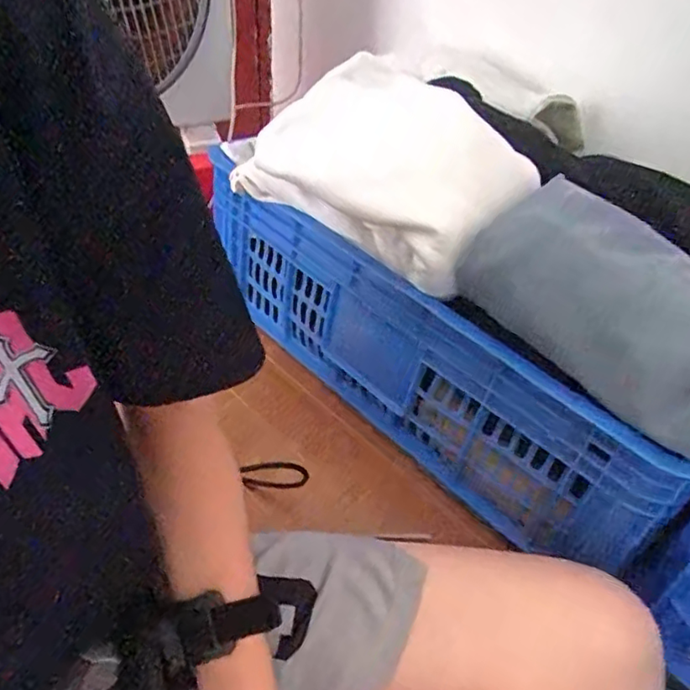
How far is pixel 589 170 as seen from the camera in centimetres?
66.7

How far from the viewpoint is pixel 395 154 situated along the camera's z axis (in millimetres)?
501

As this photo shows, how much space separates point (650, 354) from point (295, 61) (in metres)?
0.85

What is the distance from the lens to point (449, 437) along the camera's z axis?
22.13 inches

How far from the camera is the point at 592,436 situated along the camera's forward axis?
44.8 cm

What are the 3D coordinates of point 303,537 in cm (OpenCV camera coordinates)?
(-3.1, 14.5, 45.2)

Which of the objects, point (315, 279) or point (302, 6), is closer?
point (315, 279)

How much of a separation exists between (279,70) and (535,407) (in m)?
0.90

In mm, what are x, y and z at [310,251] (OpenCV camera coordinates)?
(-36, -96, 615)

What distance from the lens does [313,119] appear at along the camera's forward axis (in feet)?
1.76

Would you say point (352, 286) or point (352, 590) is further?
point (352, 286)

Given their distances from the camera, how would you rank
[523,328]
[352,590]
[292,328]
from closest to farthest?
1. [352,590]
2. [523,328]
3. [292,328]

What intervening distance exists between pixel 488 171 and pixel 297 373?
1.033 ft

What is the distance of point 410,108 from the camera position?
530mm

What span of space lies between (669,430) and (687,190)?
32.9 centimetres

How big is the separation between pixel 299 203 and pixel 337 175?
7.2 centimetres

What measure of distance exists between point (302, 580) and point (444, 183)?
327 mm

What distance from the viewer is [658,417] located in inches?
16.66

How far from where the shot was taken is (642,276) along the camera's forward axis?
436 millimetres

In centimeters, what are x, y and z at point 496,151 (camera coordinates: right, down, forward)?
(13.1, -16.7, 51.9)

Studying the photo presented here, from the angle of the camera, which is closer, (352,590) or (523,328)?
(352,590)

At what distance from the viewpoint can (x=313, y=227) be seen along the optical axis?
0.60m

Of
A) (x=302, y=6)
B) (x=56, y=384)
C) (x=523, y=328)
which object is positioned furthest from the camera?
(x=302, y=6)
